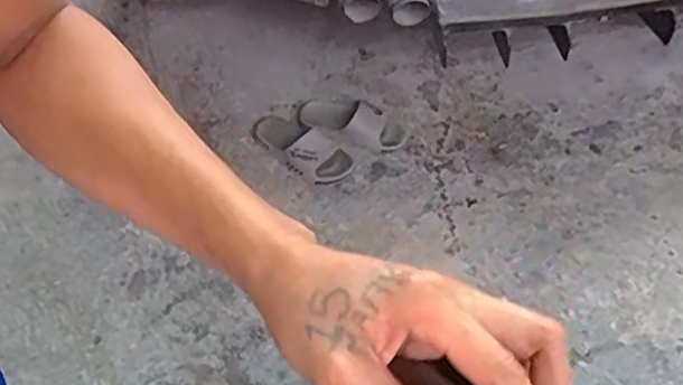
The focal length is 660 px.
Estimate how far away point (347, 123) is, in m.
1.482
